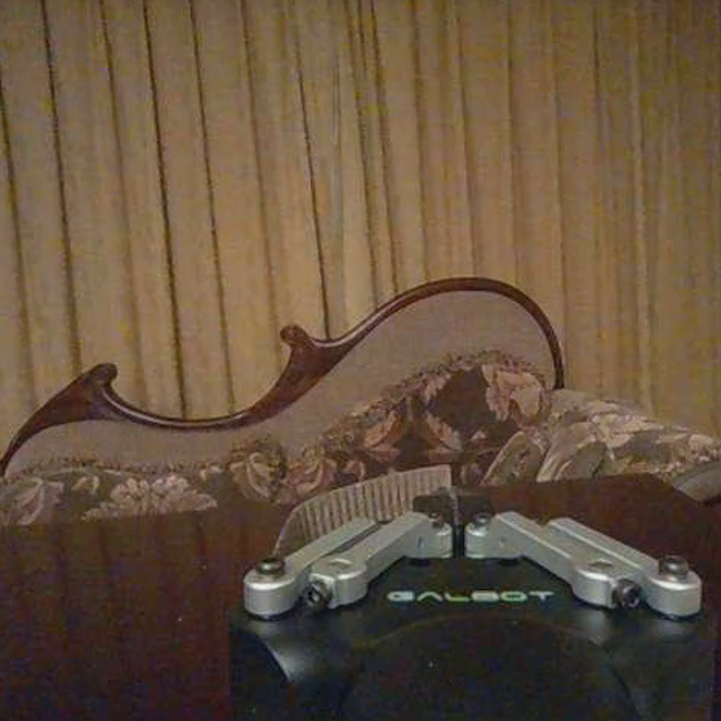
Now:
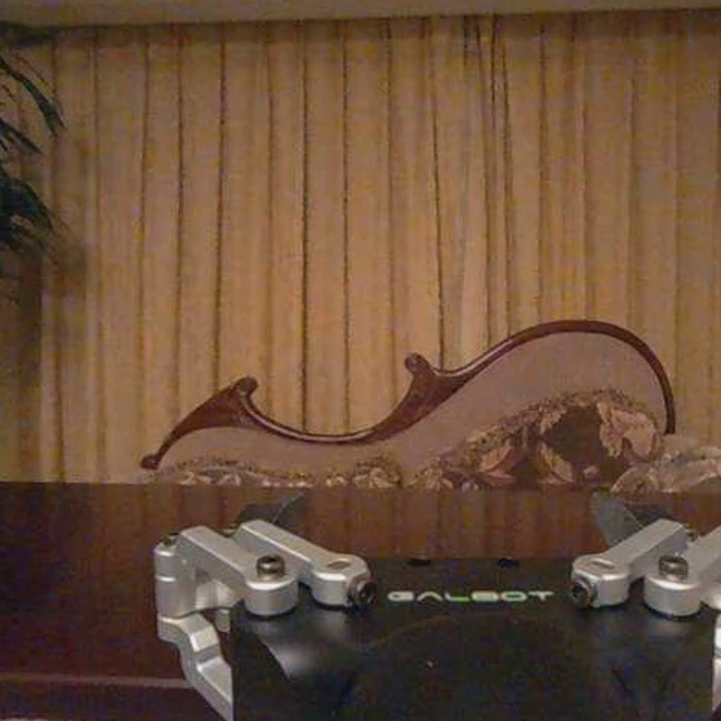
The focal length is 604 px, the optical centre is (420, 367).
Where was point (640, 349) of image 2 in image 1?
[525, 305]
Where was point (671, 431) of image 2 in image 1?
[559, 385]
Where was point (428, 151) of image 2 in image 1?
[294, 99]
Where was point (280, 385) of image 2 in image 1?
[150, 366]
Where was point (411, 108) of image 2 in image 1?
[272, 51]
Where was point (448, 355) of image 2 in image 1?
[332, 323]
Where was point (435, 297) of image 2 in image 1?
[315, 260]
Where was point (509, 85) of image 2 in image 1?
[378, 25]
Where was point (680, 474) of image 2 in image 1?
[562, 439]
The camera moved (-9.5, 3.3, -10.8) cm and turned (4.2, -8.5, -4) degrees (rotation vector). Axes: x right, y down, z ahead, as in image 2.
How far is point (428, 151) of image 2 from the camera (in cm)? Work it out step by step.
In image 1: (294, 99)
Lens distortion: small
With the camera's turn undone = (294, 99) rotated by (-4.2, 8.5, 4) degrees = (404, 150)
Parallax in x = 404 - 428 = -24 px
Pixels from centre = 404 - 420 = -16 px
Depth = (focal length · move right - pixels from centre · move ahead) / parallax = (604 · (-9.5) - (-16) · (-10.8)) / (-24) = (-5738 - 172.8) / (-24) = -5910.8 / (-24) = 246.3 cm
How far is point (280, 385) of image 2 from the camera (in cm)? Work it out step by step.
In image 1: (150, 366)
Lens distortion: small
With the camera's turn undone = (150, 366) rotated by (-4.2, 8.5, 4) degrees = (250, 394)
Parallax in x = 250 - 280 = -30 px
Pixels from centre = 250 - 420 = -170 px
Depth = (focal length · move right - pixels from centre · move ahead) / parallax = (604 · (-9.5) - (-170) · (-10.8)) / (-30) = (-5738 - 1836) / (-30) = -7574 / (-30) = 252.5 cm
